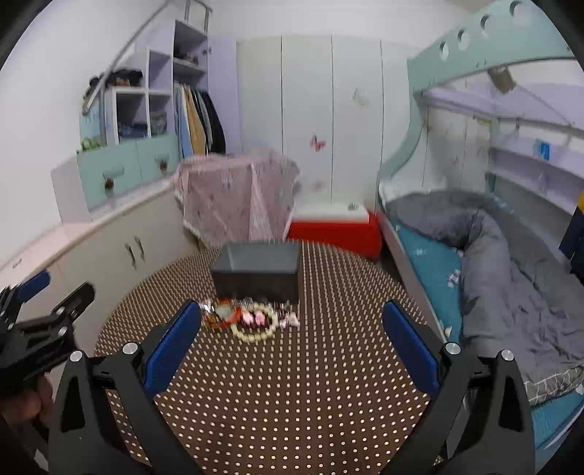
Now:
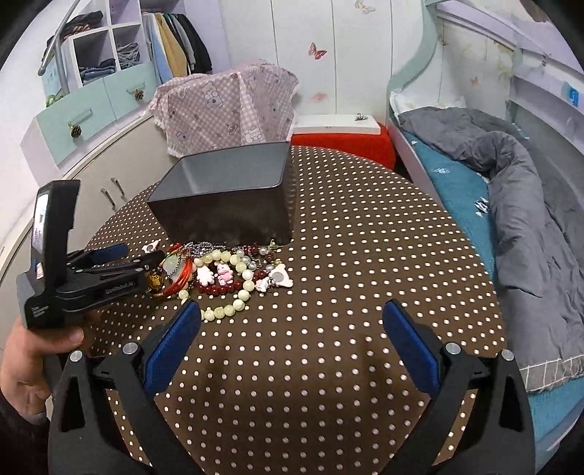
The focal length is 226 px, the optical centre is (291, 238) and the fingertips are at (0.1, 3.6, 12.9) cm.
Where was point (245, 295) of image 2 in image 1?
[273, 329]
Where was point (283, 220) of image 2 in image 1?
[295, 290]
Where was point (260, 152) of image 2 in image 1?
[280, 249]
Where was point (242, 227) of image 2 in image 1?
[268, 293]
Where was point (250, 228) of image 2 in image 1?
[274, 295]
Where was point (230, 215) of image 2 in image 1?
[260, 286]
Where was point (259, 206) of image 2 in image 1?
[282, 281]
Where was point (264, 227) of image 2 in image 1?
[283, 295]
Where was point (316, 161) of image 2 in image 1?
[314, 254]
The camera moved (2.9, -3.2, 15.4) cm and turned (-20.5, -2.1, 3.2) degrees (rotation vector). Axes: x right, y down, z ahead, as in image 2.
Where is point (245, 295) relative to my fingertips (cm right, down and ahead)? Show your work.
Match in image 1: (273, 329)
Lens distortion: too large to triangulate
Estimated depth: about 17.9 cm
Right of the camera: about -3.7 cm
Down from the camera: about 4.7 cm
Offset = (right, down, depth) - fingertips = (-3.7, 4.7, 17.9) - (0.1, 3.6, 12.9) = (-3.8, 1.1, 5.0) cm
Between the fingers? no
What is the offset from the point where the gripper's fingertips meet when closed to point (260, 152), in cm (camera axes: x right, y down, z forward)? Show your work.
Match in image 1: (280, 249)
Lens distortion: too large to triangulate
Estimated depth: about 22.6 cm
Right of the camera: about -3.2 cm
Down from the camera: about -9.1 cm
Offset = (right, down, depth) - fingertips = (-3.2, -9.1, 22.6) - (0.1, 3.6, 12.9) = (-3.3, -12.7, 9.7) cm
Between the fingers? no
